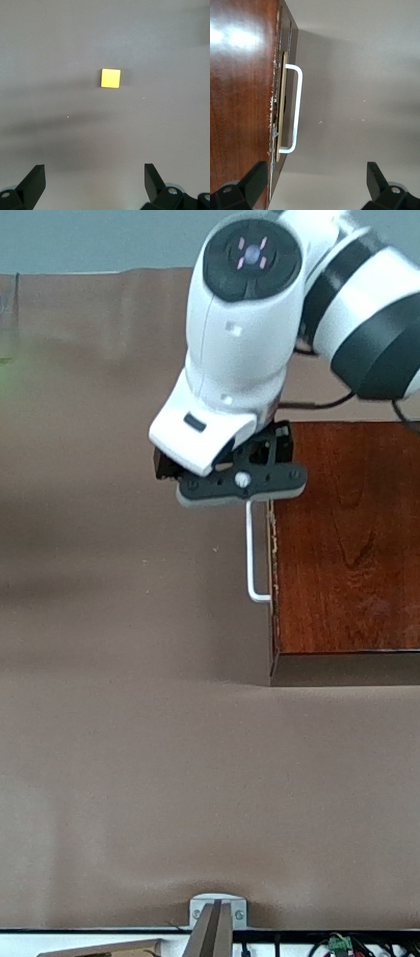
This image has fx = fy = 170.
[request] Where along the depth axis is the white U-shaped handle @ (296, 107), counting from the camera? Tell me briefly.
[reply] Seen from the camera, the white U-shaped handle @ (296, 107) lies at a depth of 313 mm.
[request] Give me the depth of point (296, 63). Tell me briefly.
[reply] The range from the camera to point (296, 63) is 451 mm.
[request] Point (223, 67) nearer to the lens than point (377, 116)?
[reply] Yes
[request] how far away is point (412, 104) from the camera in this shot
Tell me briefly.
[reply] Measured from the camera, point (412, 104) is 462 mm away.
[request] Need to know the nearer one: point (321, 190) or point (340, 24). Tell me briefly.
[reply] Between point (321, 190) and point (340, 24), the one more in the foreground is point (340, 24).
